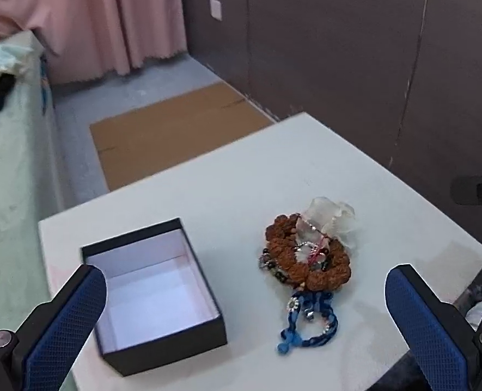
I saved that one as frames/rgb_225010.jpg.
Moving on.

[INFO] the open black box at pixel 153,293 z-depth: 13 inches
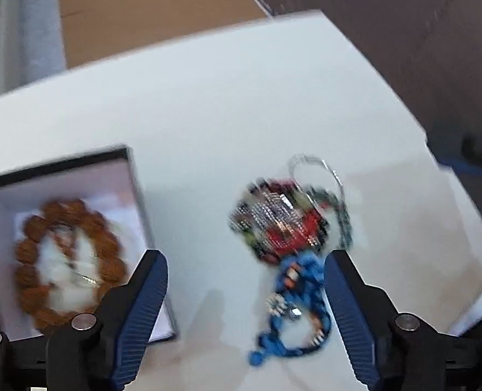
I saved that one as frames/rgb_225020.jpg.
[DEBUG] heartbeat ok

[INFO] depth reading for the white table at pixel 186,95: 11 inches
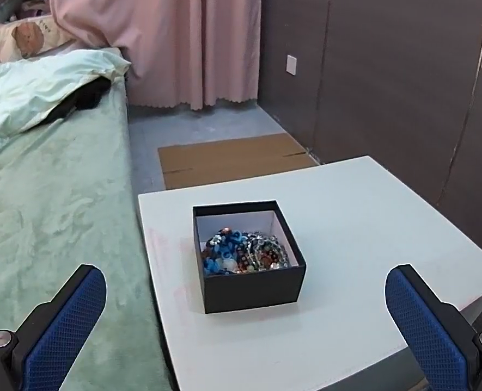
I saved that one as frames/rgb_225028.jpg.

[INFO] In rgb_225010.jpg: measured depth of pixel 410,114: 29 inches
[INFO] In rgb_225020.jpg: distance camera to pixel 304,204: 10 inches
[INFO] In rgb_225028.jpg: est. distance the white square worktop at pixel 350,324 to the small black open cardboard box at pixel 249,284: 5 inches
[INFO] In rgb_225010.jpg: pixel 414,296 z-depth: 3 inches
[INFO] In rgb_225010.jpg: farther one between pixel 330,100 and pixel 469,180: pixel 330,100
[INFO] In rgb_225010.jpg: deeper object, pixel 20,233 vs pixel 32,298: pixel 20,233
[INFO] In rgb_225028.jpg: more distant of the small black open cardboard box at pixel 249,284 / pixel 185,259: pixel 185,259
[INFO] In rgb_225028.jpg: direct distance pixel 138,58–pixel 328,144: 43 inches
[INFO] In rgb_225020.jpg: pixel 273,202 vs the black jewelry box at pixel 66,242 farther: pixel 273,202
